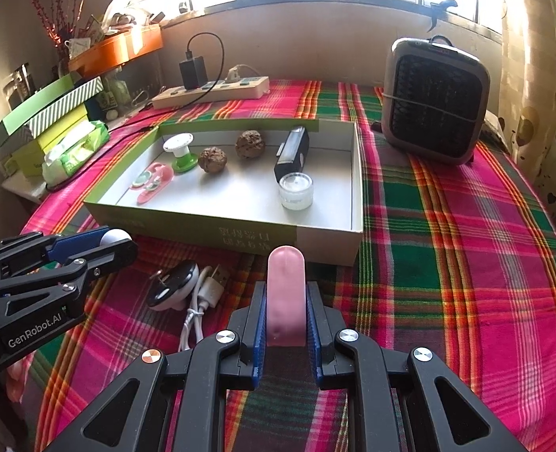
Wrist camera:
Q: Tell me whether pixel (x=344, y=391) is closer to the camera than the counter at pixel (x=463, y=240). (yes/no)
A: yes
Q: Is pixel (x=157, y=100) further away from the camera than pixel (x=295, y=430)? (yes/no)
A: yes
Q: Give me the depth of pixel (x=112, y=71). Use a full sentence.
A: Pixel (x=112, y=71) is at a depth of 38.9 centimetres.
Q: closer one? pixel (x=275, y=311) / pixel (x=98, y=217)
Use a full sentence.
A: Of the two, pixel (x=275, y=311) and pixel (x=98, y=217), the one nearest the camera is pixel (x=275, y=311).
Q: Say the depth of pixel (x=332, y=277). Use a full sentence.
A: In this image, the depth of pixel (x=332, y=277) is roughly 15.2 centimetres.
